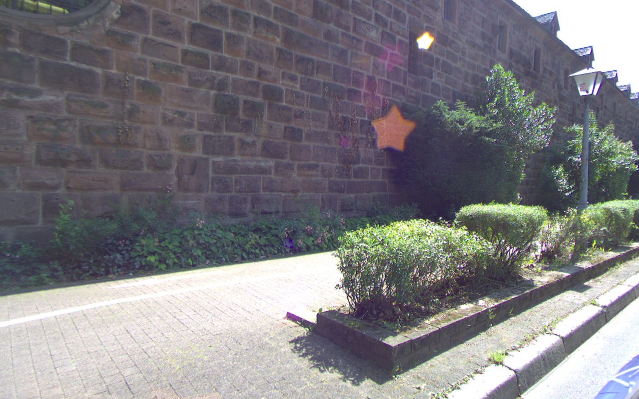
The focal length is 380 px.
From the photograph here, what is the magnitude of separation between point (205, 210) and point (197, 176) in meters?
0.67

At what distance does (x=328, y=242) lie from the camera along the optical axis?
305 inches

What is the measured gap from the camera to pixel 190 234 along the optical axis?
20.2 feet

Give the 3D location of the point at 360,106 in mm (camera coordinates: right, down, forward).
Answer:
(1106, -2414, 10313)

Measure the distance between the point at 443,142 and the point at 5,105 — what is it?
964 cm

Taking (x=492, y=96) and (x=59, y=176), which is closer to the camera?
(x=59, y=176)

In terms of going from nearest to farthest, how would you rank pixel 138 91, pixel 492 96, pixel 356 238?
pixel 138 91 < pixel 356 238 < pixel 492 96

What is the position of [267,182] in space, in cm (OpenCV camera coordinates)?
(-114, -37, 846)

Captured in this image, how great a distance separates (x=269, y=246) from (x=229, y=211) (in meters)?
1.51

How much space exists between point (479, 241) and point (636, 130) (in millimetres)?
39435

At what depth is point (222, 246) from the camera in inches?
249

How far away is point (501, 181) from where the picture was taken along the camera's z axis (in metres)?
12.2

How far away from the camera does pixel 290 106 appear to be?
877 centimetres

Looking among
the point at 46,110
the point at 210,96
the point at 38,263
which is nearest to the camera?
the point at 38,263

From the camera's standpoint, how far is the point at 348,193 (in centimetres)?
1021

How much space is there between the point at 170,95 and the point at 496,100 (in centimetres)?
898

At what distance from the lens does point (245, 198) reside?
809cm

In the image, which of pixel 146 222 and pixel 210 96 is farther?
pixel 210 96

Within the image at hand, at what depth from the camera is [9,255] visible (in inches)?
215

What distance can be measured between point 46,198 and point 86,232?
3.52 ft

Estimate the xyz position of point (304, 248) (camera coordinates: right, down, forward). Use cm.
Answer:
(-29, 89, 723)

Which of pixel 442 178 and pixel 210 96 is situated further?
pixel 442 178

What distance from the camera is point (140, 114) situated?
659 cm
